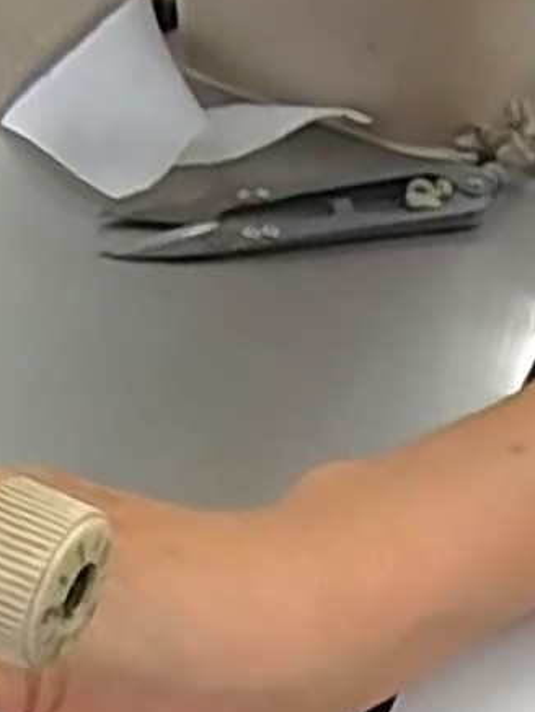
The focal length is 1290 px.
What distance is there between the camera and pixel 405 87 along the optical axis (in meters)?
0.368

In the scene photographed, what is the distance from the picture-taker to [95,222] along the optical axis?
35.3cm

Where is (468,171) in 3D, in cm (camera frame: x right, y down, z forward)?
(5.5, -5.0, 35.9)

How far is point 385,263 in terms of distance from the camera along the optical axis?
0.354 metres

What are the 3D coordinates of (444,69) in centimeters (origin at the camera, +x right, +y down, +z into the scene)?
(4.8, -7.7, 36.1)

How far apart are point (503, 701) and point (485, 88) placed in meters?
0.176

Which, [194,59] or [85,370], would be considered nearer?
[85,370]

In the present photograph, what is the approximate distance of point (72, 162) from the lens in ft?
1.183

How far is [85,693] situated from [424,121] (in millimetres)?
214

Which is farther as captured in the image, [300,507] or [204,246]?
[204,246]

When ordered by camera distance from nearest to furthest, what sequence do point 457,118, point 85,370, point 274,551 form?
point 274,551
point 85,370
point 457,118

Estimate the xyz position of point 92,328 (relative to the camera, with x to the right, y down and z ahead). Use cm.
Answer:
(-4.5, -0.7, 33.5)

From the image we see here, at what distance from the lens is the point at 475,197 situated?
1.163ft

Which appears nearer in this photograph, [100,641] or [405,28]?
[100,641]

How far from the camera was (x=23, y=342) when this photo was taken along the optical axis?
1.081ft

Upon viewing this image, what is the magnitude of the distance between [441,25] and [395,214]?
0.050m

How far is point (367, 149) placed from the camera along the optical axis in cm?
37.9

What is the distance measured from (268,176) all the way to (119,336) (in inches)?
2.53

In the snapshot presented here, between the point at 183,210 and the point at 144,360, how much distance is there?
45 millimetres

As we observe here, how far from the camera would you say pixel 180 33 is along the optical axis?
39.3 cm

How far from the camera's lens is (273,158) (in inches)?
14.34

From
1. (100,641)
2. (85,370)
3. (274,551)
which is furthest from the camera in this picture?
(85,370)

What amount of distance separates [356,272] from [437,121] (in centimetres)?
5.4
